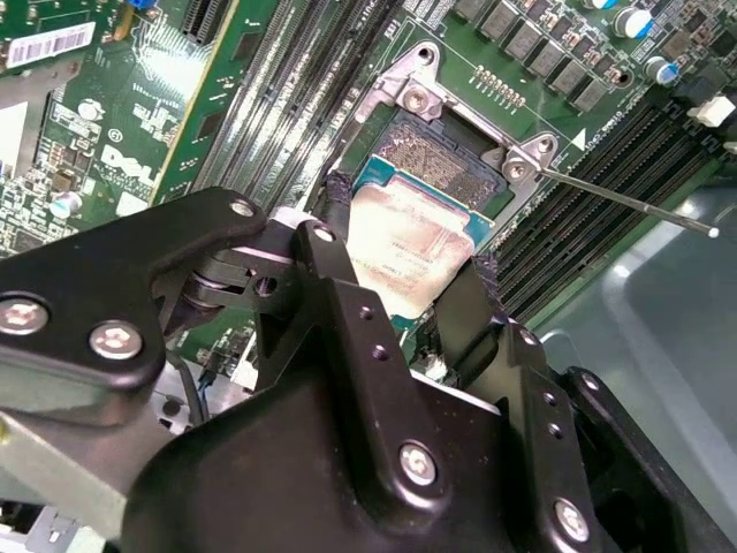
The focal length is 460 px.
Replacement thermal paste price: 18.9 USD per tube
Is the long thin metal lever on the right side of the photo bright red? No, the lever is silver grey.
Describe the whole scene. A black mechanical gripper with silver screws fills the lower part of the view, with a metal-topped chip between its fingers. Behind it is a green circuit board with an open metal-framed socket, rows of long slots and many small electronic parts. A smooth grey surface shows at the right.
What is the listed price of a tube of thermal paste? The listed price is 18.9 USD per tube.
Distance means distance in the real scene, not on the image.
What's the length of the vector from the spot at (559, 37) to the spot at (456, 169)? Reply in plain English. About 5.4cm.
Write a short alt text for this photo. A black robotic gripper holds a processor near an open socket on a green circuit board.
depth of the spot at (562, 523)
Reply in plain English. It's 6.5cm away.
